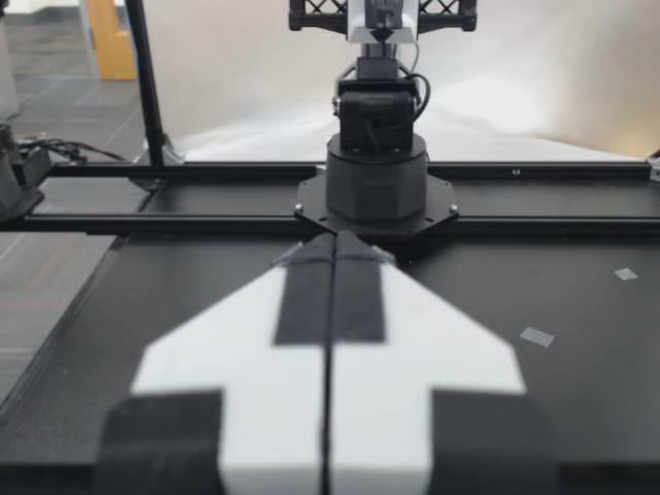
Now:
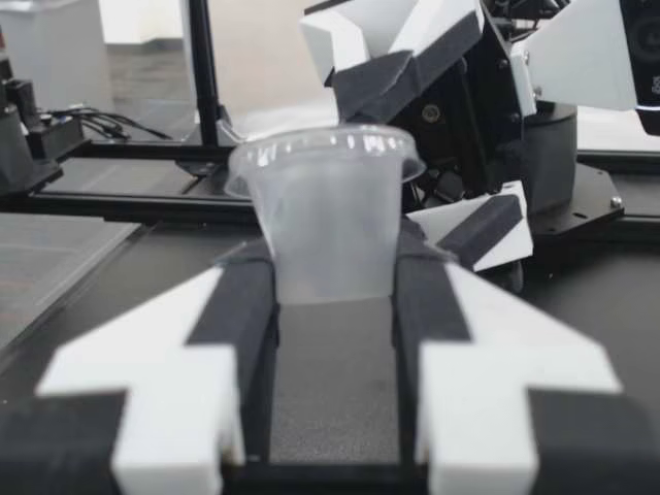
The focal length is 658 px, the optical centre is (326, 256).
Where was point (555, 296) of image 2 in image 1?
[413, 275]
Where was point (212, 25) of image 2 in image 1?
[154, 71]
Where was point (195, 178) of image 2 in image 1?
[148, 193]
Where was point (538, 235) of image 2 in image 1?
[402, 236]
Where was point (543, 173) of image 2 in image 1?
[404, 193]
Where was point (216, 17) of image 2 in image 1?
[156, 65]
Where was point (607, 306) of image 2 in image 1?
[445, 280]
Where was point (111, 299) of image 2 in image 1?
[119, 298]
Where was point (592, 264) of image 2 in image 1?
[439, 250]
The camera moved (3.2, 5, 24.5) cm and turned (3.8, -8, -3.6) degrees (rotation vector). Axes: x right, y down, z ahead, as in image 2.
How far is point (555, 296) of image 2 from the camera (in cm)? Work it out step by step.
Same point in image 1: (413, 275)
Lens distortion: small
Without the rotation = (413, 275) rotated by (-3.8, 8, 3.6) degrees = (507, 329)
Parallax in x = 507 - 555 = -48 px
Pixels from centre = 507 - 326 = 181 px
Depth = (focal length * move right - pixels from centre * move ahead) / parallax = (658 * 3.2 - 181 * 24.5) / (-48) = (2105.6 - 4434.5) / (-48) = -2328.9 / (-48) = 48.5 cm
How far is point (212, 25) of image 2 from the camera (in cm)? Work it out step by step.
Same point in image 1: (154, 71)
Lens distortion: small
Without the rotation = (154, 71) rotated by (-3.8, 8, 3.6) degrees = (261, 114)
Parallax in y = 114 - 25 = 89 px
Pixels from centre = 114 - 256 = -142 px
Depth = (focal length * move down - pixels from centre * move ahead) / parallax = (658 * 5 - (-142) * 24.5) / 89 = (3290 - (-3479)) / 89 = 6769 / 89 = 76.1 cm
